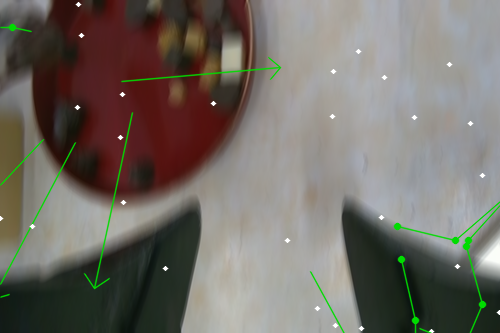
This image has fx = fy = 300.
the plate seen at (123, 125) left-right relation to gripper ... Left
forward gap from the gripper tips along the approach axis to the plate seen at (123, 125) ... 0.186 m
